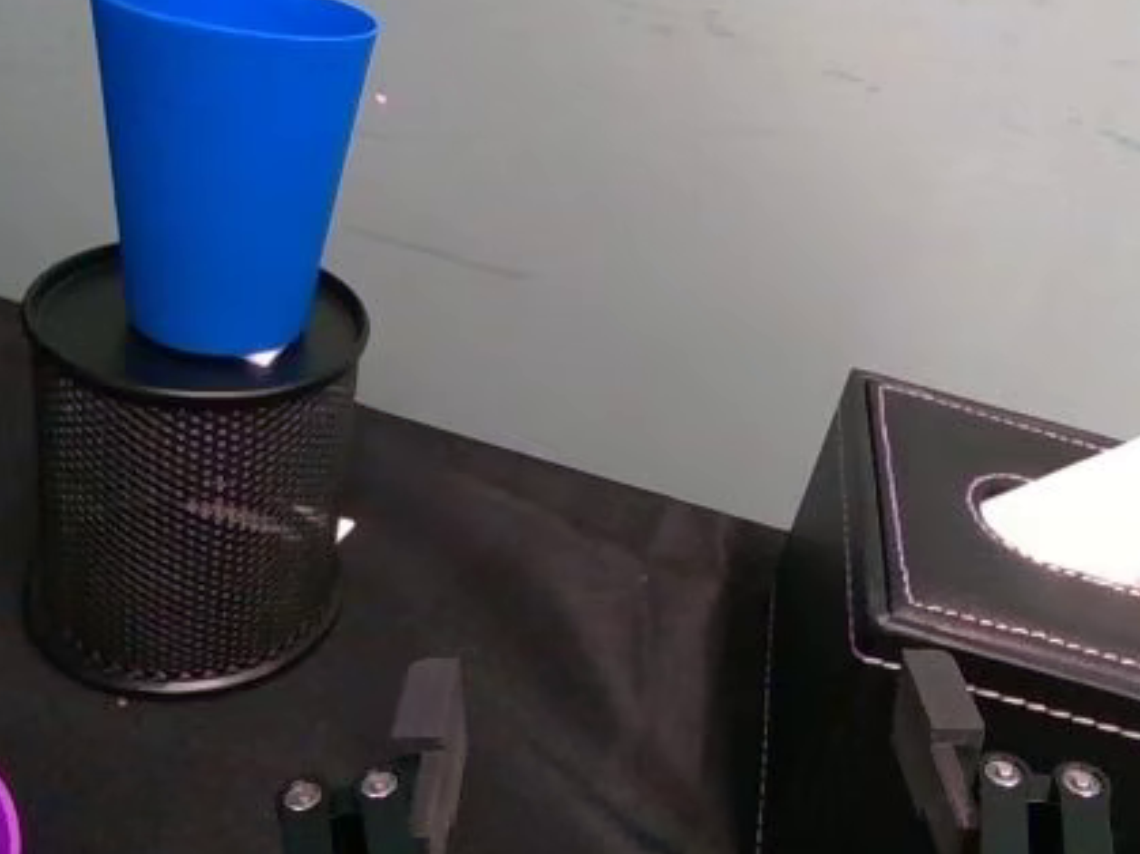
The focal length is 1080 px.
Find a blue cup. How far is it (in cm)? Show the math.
Position in the image: (232, 72)
Edge pixels: (112, 161), (344, 161)
Span in the image = 344 - 112 = 232 px
Physical span ≈ 5.1 cm
Distance from the camera = focal length · physical span / span in the image = 1080 · 5.1 / 232 = 23.7 cm
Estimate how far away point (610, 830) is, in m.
0.28
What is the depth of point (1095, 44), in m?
0.56
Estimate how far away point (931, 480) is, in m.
0.29
